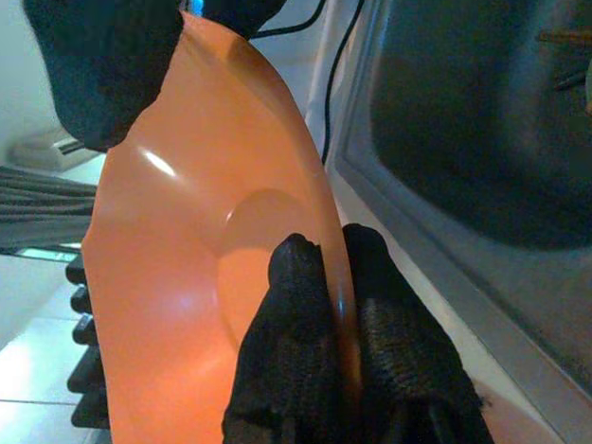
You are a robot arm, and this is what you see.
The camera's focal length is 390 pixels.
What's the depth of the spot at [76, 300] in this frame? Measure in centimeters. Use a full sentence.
The spot at [76, 300] has a depth from the camera of 64.9 cm.

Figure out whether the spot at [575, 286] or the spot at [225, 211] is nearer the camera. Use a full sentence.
Between the spot at [225, 211] and the spot at [575, 286], the one more in the foreground is the spot at [575, 286].

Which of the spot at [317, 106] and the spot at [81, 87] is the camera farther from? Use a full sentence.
Looking at the spot at [317, 106] and the spot at [81, 87], the one further back is the spot at [317, 106].

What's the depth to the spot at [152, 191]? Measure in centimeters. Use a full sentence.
In camera coordinates, the spot at [152, 191] has a depth of 21.0 cm.

